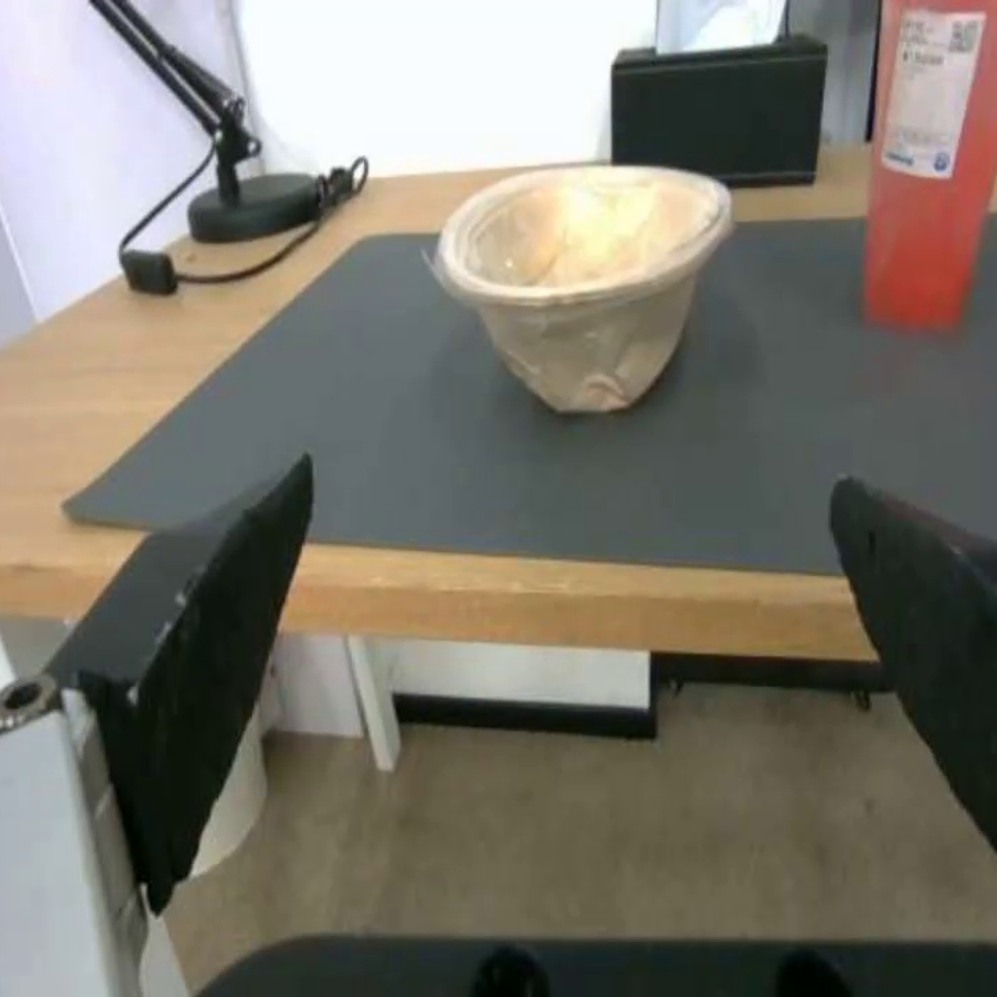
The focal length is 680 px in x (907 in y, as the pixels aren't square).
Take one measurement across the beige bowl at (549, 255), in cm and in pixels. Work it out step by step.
Real span ≈ 13.2 cm
Edge pixels: (454, 213), (684, 317)
Span in the image = √((684 - 454)² + (317 - 213)²) = 252 px
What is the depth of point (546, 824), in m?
1.08
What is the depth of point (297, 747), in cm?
123.5
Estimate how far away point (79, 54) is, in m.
0.84
